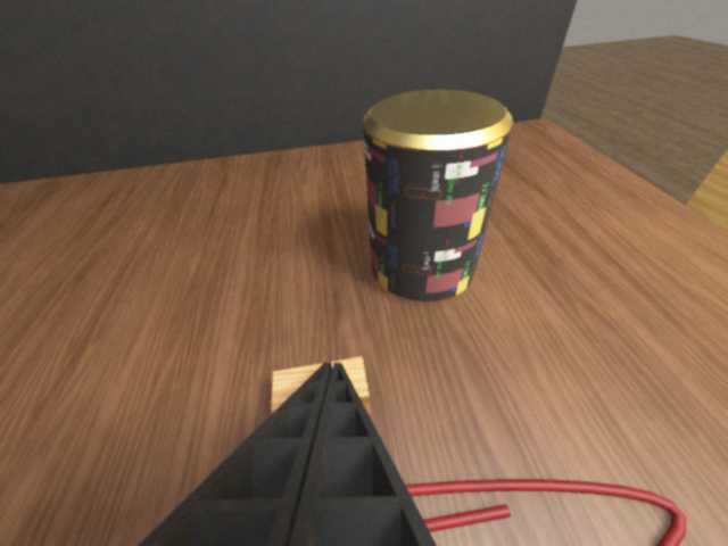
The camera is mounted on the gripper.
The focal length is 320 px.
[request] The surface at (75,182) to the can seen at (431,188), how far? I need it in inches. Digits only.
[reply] 17.0
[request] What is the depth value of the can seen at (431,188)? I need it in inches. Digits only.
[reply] 5.9
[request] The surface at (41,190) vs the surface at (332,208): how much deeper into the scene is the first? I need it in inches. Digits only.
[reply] 2.4
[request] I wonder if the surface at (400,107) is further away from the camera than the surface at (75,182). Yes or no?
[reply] no
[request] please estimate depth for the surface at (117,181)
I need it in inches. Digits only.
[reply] 14.5
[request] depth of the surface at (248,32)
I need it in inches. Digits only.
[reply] 13.4
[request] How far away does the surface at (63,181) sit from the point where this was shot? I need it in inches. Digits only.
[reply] 14.8
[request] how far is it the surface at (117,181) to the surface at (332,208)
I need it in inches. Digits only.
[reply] 10.4
